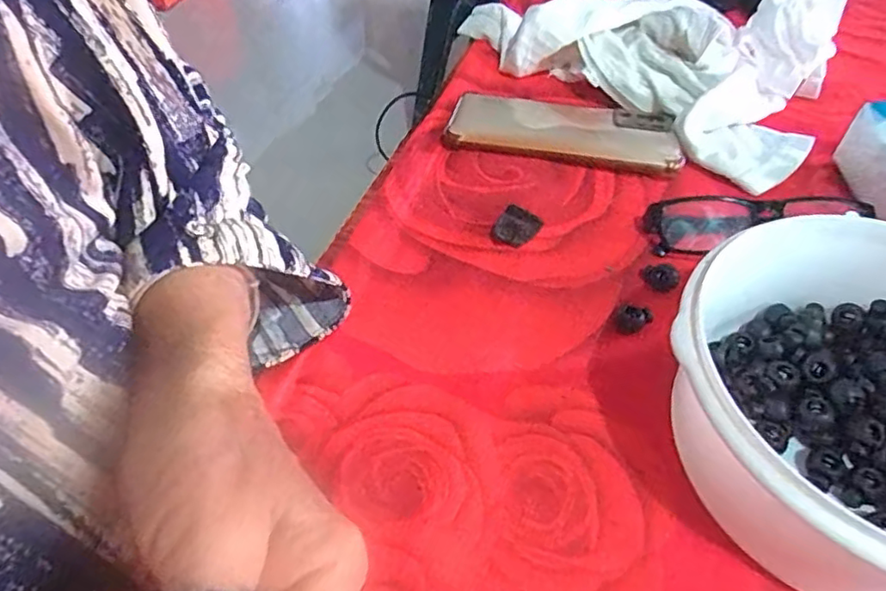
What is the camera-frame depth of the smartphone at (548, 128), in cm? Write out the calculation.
Edges: (445, 124), (685, 158)
Real span across the line of sight ≈ 17.7 cm
Span in the image = √((685 − 445)² + (158 − 124)²) = 242 px
Focal length ≈ 620 px
Distance = focal length × real span ÷ span in the image = 620 × 17.7 ÷ 242 = 45.3 cm
